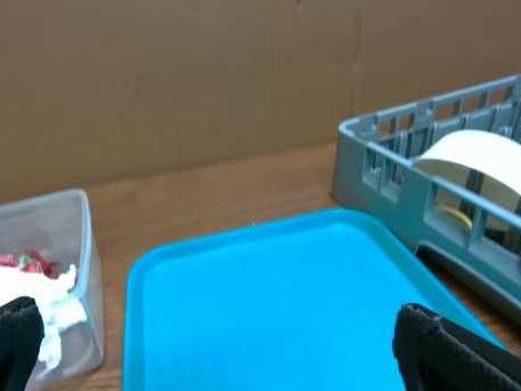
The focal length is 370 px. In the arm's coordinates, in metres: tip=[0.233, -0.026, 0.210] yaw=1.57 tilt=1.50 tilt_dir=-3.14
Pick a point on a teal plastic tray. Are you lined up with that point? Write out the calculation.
Teal plastic tray: pixel (265, 303)
Going straight down, the gripper lands: below the image
Gap right in the image ~ 0.025 m
Gap up in the image ~ 0.200 m
Image right, in the arm's axes = (cos(yaw), sin(yaw)) = (cos(1.57), sin(1.57)) = (0.001, 1.000)
Image up, in the arm's axes = (-sin(yaw), cos(yaw)) = (-1.000, 0.001)
Move = gap right * image right + gap up * image up = 0.025 * (0.001, 1.000) + 0.200 * (-1.000, 0.001) = (-0.200, 0.025) m
New position = tip + move = (0.233, -0.026) + (-0.200, 0.025) = (0.033, -0.001) m
Distance to move = sqrt((-0.200)**2 + 0.025**2) = 0.202 m
Lined up (within 0.02 m)? 0.202 >= 0.02, so no
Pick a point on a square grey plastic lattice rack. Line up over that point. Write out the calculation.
Square grey plastic lattice rack: pixel (513, 264)
Going straight down, the gripper lands: below the image
Gap right in the image ~ 0.229 m
Gap up in the image ~ 0.165 m
Image right, in the arm's axes = (cos(yaw), sin(yaw)) = (cos(1.57), sin(1.57)) = (0.001, 1.000)
Image up, in the arm's axes = (-sin(yaw), cos(yaw)) = (-1.000, 0.001)
Move = gap right * image right + gap up * image up = 0.229 * (0.001, 1.000) + 0.165 * (-1.000, 0.001) = (-0.165, 0.229) m
New position = tip + move = (0.233, -0.026) + (-0.165, 0.229) = (0.068, 0.203) m
Distance to move = sqrt((-0.165)**2 + 0.229**2) = 0.282 m
Lined up already (within 0.02 m)? 0.282 >= 0.02, so no
